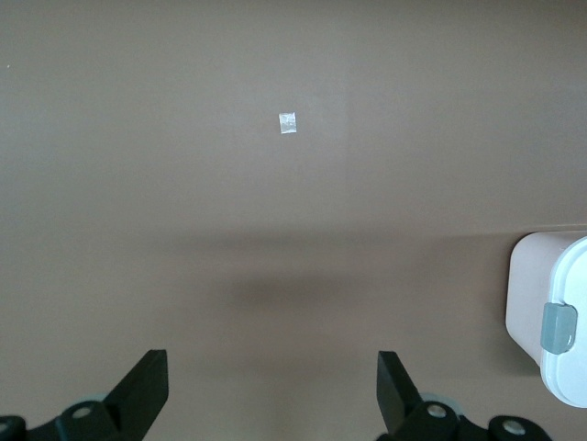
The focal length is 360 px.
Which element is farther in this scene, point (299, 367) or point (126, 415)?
point (299, 367)

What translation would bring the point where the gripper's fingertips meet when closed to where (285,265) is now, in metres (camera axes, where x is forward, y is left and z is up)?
(0.421, 0.007, -0.004)

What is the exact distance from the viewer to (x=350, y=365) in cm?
61.8

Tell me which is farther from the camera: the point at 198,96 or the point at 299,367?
the point at 299,367

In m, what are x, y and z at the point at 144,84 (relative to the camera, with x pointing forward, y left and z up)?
(0.535, 0.230, 0.211)

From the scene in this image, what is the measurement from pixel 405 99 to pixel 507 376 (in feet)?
1.678

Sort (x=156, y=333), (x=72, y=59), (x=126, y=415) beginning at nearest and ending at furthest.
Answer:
(x=126, y=415) < (x=72, y=59) < (x=156, y=333)

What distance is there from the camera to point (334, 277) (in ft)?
1.938

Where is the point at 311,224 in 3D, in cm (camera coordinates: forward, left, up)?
(57.5, -2.4, 0.0)

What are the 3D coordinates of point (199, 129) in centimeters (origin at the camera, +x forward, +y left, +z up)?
(54.7, 14.9, 14.7)

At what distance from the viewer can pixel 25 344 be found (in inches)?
23.73

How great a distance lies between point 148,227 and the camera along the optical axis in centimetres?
57.2

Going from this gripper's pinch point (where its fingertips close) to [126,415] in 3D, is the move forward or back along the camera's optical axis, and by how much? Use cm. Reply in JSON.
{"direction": "back", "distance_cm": 5.0}

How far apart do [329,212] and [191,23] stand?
0.351 metres

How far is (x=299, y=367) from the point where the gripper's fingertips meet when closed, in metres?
0.490

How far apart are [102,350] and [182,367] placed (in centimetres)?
14.1

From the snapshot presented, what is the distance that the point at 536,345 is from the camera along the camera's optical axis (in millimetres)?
495

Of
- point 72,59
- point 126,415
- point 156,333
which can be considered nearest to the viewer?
point 126,415

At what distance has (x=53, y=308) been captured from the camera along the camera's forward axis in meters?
0.593

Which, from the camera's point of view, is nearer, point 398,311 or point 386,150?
point 386,150

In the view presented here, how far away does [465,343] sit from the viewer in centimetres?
61.4

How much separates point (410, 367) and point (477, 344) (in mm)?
122

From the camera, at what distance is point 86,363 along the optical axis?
0.610m

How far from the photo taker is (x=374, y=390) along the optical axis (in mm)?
626

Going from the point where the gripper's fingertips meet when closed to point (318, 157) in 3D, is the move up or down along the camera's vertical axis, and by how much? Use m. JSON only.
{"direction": "up", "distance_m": 0.167}

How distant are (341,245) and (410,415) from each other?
1.567 feet

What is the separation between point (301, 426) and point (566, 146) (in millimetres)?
649
